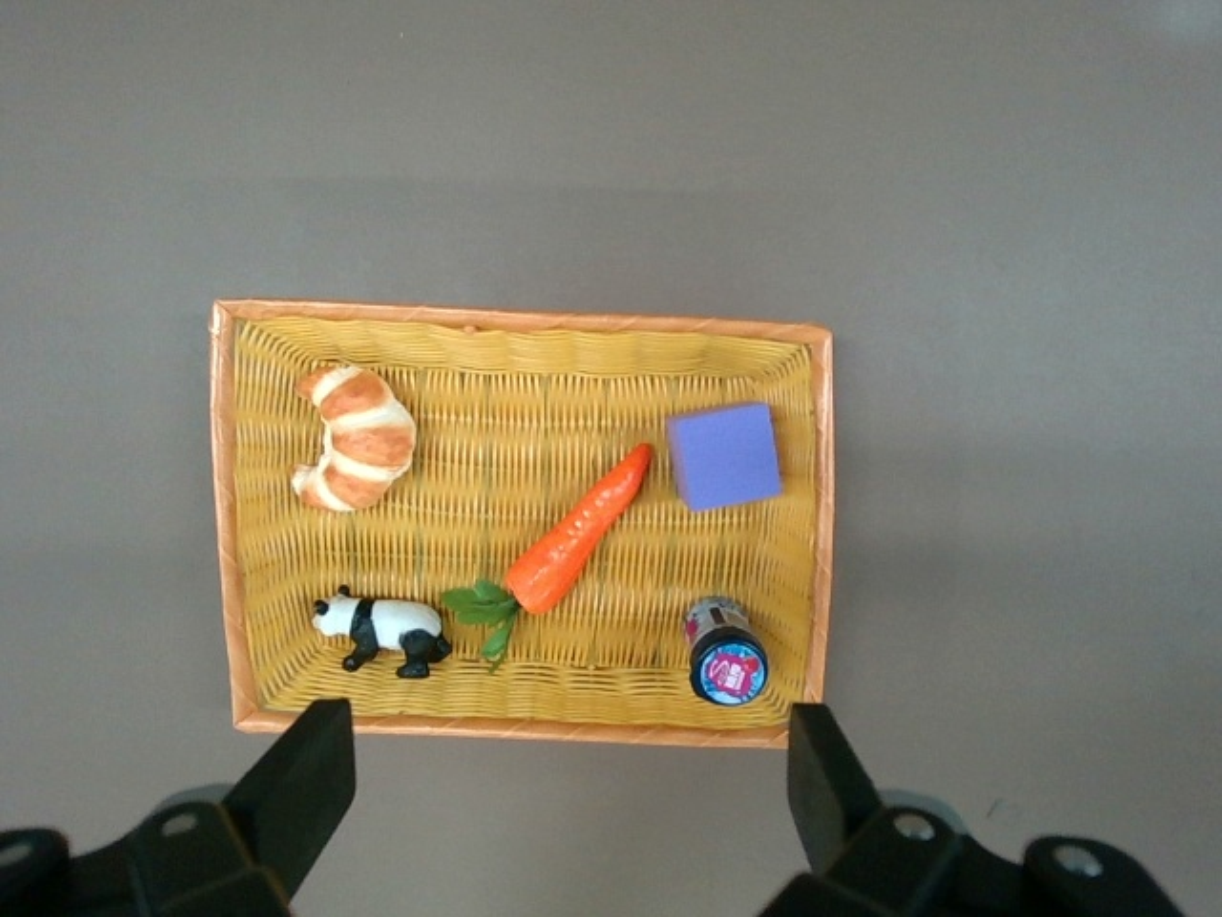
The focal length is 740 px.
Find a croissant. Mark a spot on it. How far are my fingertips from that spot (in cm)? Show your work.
Where the fingertips would meet: pixel (570, 746), depth ≈ 16.4 cm
Croissant: pixel (367, 425), depth ≈ 47.9 cm
Forward = object depth - fingertip depth = 47.9 - 16.4 = 31.5 cm
Right of the fingertips ≈ -15.1 cm
Down from the fingertips ≈ -8.9 cm
Straight-line distance = sqrt(forward^2 + right^2 + down^2) = sqrt(31.5^2 + (-15.1)^2 + (-8.9)^2) = 36.0 cm
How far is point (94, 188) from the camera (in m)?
0.505
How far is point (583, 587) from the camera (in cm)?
53.9
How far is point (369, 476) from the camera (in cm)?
48.6
